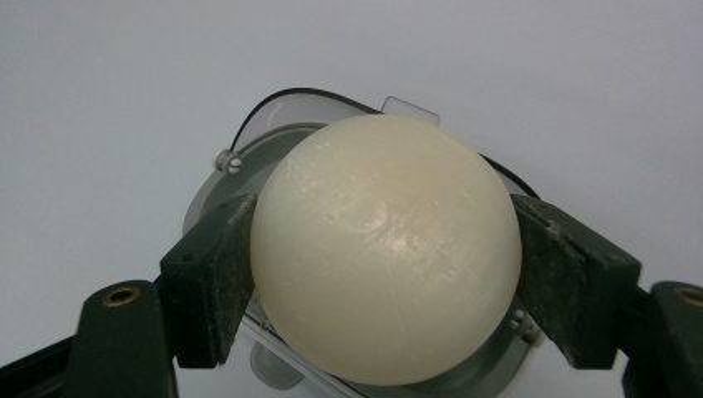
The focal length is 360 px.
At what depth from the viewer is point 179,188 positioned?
203 millimetres

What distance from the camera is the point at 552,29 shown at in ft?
0.667

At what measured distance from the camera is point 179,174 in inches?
8.12

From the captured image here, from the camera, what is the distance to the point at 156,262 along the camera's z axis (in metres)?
0.186

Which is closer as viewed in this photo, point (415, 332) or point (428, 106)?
point (415, 332)

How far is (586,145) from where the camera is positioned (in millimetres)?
175

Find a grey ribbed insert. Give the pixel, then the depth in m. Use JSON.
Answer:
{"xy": [249, 158], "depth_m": 0.146}

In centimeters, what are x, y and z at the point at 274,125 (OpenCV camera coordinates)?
(-3.1, -3.0, 14.6)

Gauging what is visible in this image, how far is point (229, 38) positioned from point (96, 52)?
0.348 feet

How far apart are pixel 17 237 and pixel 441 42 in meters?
0.274

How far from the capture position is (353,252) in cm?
7.6

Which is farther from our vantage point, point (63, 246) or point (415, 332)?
point (63, 246)

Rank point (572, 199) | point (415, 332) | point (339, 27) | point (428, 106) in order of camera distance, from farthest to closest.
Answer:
point (339, 27) > point (428, 106) > point (572, 199) > point (415, 332)

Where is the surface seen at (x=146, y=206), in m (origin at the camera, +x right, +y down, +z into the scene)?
(-0.115, 0.004, 0.202)

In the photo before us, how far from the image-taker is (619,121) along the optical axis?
176 mm

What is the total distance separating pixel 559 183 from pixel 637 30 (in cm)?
10.4

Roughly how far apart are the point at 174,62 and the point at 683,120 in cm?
29.4

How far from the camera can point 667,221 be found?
156mm
